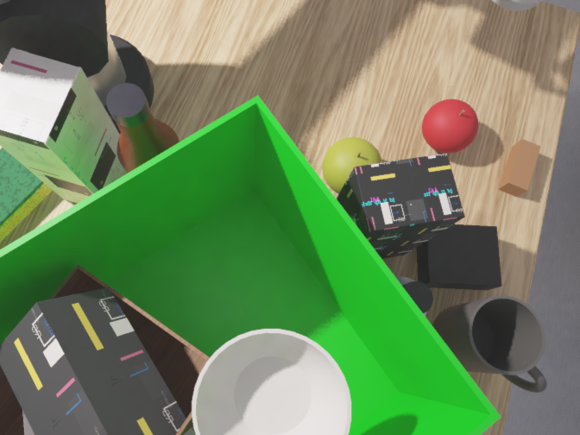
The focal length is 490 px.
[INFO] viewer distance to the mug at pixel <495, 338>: 0.578 meters
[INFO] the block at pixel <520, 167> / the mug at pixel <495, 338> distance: 0.211 meters
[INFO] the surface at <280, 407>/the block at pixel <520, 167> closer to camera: The surface at <280, 407>
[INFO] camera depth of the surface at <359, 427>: 0.532 meters
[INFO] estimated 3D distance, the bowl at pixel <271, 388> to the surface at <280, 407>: 0.017 meters
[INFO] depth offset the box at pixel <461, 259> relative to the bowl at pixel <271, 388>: 0.175 meters
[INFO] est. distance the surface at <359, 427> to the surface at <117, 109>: 0.403 meters
